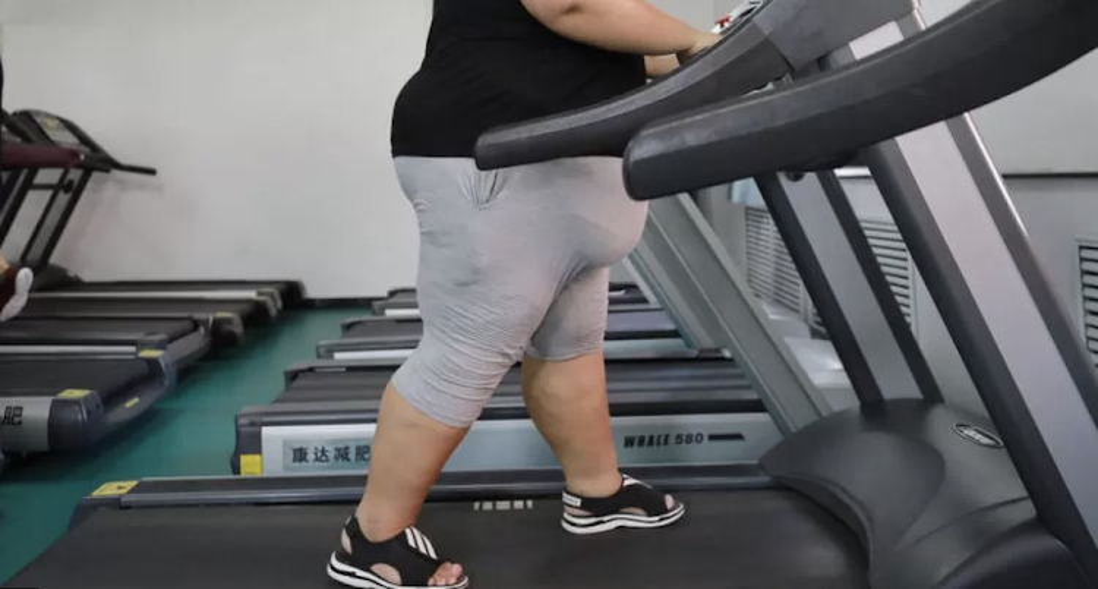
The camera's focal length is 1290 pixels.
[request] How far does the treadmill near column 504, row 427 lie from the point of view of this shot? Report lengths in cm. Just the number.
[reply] 338.3
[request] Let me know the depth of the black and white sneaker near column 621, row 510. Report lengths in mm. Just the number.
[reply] 2675
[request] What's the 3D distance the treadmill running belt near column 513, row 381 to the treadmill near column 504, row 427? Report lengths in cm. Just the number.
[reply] 50.1
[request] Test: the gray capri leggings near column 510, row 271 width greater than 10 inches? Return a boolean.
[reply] True
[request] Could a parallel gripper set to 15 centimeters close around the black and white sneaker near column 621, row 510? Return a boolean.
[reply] True
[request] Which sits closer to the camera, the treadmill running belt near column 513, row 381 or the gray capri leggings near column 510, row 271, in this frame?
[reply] gray capri leggings
